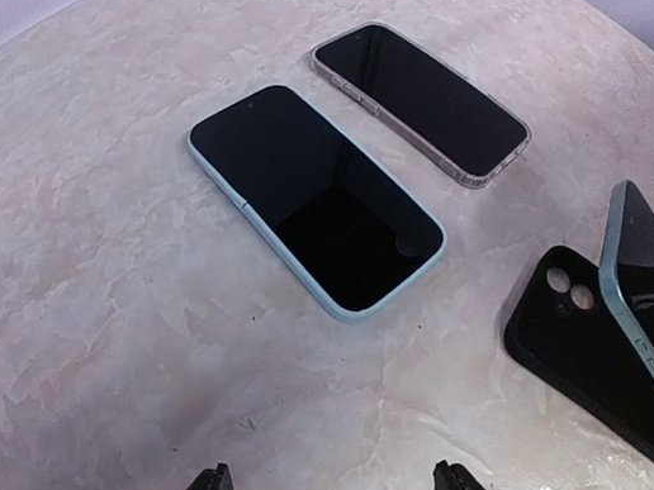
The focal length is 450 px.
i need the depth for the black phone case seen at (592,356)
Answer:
about 20.3 centimetres
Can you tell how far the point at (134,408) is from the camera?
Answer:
about 18.4 centimetres
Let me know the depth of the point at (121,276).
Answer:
about 21.6 centimetres
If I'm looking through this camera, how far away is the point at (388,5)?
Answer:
about 35.3 centimetres
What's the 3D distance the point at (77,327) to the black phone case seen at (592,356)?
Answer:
about 26.8 centimetres
